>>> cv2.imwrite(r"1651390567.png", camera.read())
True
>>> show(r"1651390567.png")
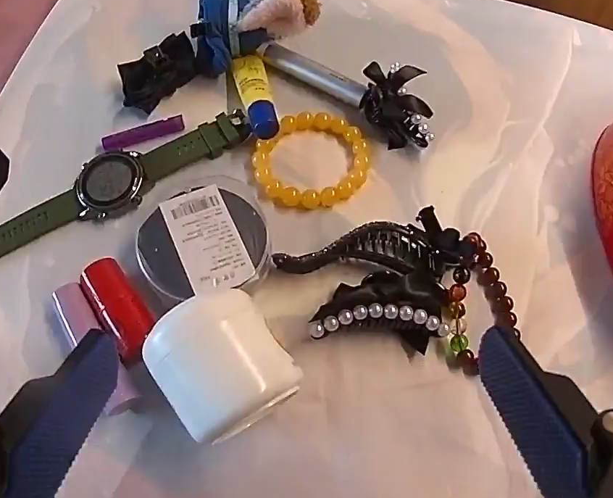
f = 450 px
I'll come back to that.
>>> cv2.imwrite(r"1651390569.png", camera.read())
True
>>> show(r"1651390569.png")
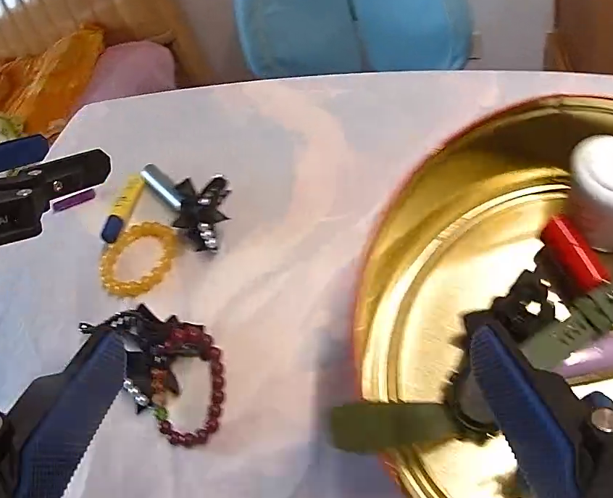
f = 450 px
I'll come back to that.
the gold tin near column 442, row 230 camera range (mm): 285
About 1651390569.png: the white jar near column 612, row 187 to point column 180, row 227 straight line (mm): 305
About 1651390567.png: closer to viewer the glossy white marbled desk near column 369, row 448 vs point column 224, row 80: glossy white marbled desk near column 369, row 448
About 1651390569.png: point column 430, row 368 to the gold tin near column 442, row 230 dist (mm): 91
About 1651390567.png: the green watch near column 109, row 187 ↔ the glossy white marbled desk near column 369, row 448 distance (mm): 220
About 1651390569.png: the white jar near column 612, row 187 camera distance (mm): 213
